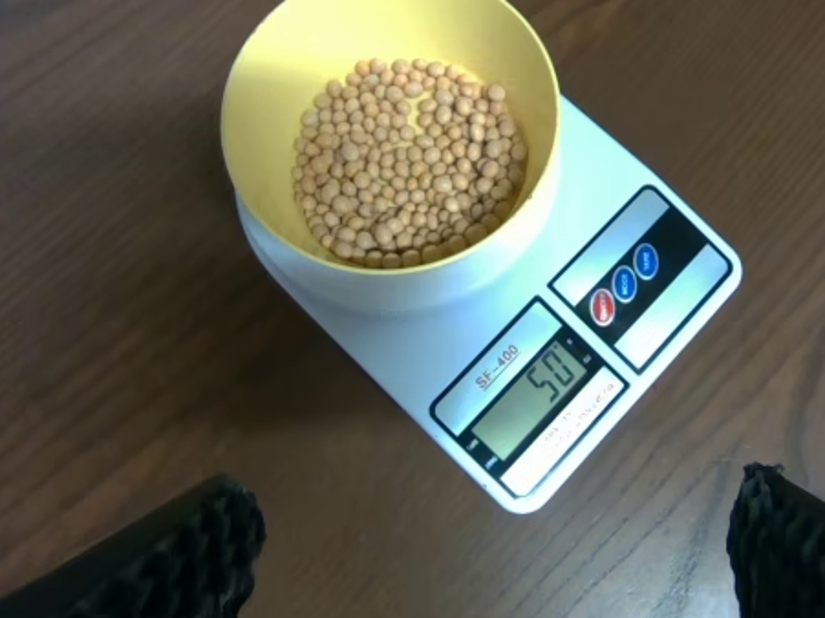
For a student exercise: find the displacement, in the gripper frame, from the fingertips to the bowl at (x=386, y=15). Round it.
I'd say 5 centimeters to the left, 7 centimeters up and 20 centimeters forward.
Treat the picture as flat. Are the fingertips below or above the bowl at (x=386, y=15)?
The fingertips appear below the bowl at (x=386, y=15) in the picture.
